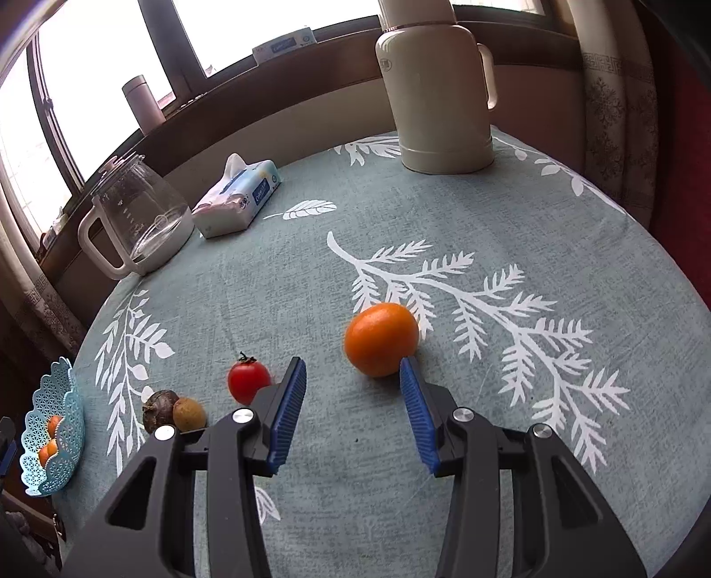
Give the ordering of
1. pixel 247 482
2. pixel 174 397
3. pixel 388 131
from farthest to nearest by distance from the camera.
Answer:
pixel 388 131, pixel 174 397, pixel 247 482

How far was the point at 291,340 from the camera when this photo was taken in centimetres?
19.0

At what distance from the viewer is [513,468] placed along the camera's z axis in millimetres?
61

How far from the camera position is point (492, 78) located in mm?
244

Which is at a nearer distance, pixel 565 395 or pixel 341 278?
pixel 565 395

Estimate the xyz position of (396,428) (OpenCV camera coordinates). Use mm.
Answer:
(22, 70, 128)

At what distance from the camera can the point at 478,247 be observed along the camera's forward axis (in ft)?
0.64

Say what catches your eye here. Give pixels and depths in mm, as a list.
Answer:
- orange (381, 338): 135 mm

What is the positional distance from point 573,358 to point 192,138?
69.1 cm

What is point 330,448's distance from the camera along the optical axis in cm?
13.0

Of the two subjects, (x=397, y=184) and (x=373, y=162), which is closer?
(x=397, y=184)

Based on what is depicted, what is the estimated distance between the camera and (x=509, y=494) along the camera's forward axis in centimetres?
8.6

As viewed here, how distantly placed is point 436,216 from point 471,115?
0.14 m

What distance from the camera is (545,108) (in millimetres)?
413

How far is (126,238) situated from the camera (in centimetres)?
33.5

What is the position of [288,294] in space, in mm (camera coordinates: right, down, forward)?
(-54, 0, 222)

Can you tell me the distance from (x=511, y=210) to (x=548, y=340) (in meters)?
0.14

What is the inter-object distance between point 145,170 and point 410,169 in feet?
1.37
